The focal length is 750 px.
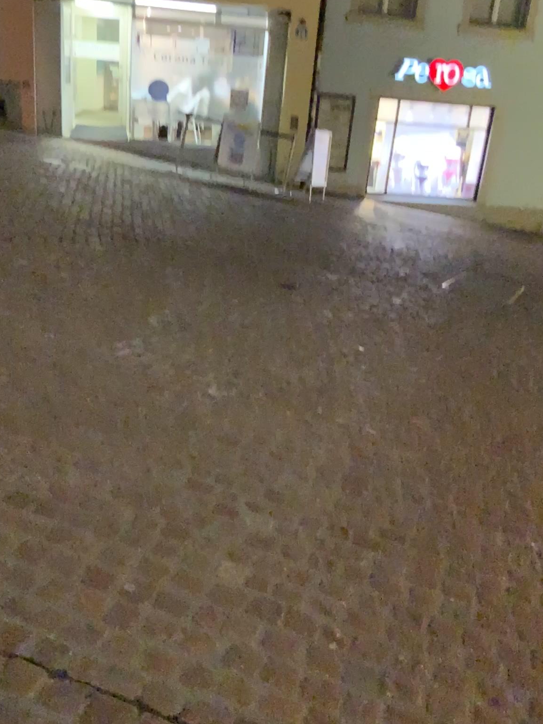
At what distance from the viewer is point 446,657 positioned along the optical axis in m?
1.98

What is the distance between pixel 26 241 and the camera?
486 centimetres

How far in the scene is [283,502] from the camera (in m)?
2.61

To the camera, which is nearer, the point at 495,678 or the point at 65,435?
the point at 495,678

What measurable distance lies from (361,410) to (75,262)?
223cm

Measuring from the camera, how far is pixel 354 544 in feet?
7.98

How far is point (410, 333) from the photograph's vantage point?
16.3 feet

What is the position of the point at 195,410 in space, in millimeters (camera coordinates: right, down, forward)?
(-328, 210, 3214)

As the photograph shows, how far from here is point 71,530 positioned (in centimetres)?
221

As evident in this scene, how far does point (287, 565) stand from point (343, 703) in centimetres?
55

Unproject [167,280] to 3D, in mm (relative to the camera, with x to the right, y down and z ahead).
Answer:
(-682, -536, 4876)

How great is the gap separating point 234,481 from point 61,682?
114 cm

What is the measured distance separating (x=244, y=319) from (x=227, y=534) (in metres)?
2.39

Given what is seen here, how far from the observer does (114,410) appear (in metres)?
3.07

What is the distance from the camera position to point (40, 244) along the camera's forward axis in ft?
16.0

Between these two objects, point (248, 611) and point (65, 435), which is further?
point (65, 435)

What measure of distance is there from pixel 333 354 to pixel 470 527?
69.8 inches

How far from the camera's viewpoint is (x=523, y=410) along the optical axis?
156 inches

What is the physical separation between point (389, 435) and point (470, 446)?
0.39 meters

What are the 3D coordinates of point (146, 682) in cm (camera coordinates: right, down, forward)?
(-29, 74, 169)
